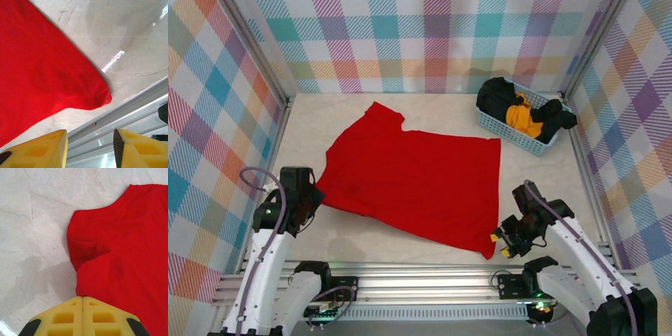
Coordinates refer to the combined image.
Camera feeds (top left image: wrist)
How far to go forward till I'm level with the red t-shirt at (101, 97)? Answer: ~6.1 cm.
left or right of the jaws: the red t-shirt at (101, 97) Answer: Right.
